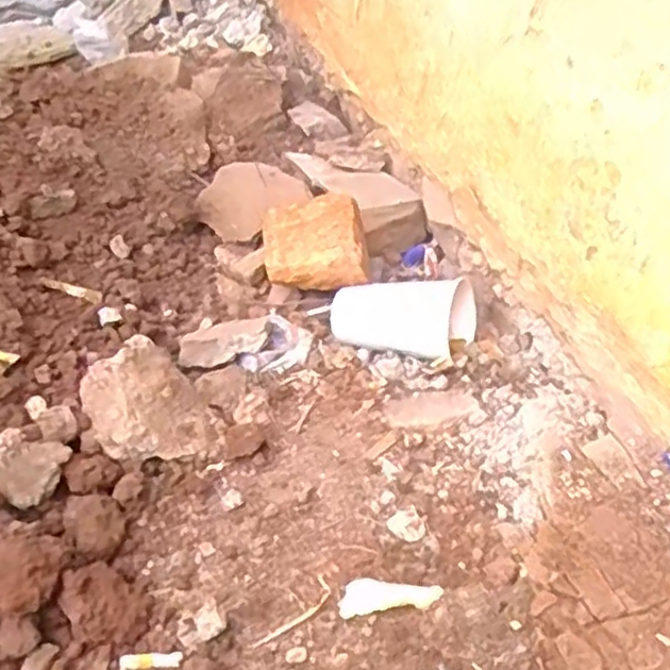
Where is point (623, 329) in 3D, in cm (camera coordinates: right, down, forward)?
(22.6, -0.5, 56.5)

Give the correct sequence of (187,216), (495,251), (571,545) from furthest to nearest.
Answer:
(187,216), (495,251), (571,545)

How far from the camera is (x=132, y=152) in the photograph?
93.0 cm

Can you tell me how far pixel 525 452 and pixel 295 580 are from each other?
0.214 meters

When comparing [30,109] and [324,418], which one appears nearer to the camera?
[324,418]

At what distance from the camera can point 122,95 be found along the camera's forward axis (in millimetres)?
1038

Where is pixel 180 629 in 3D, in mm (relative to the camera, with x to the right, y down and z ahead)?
(-112, 213, 532)

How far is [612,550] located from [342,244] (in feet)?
1.306

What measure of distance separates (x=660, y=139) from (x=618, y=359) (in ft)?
0.608

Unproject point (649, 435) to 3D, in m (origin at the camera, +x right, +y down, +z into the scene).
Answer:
(0.242, 0.077, 0.557)

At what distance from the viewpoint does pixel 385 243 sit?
2.803 ft

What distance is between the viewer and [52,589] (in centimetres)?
52.6

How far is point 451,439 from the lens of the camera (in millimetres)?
630

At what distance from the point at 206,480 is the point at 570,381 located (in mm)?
328

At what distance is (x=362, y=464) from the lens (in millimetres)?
627

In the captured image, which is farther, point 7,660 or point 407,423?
point 407,423

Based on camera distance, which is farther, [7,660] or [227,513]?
[227,513]

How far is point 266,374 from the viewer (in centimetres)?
73.7

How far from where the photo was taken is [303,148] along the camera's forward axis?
1.043m

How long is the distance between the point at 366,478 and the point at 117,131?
0.609 metres

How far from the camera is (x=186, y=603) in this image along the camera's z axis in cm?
55.2

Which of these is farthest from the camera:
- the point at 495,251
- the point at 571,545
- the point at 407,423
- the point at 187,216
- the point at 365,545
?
the point at 187,216

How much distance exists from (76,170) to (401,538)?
1.794ft
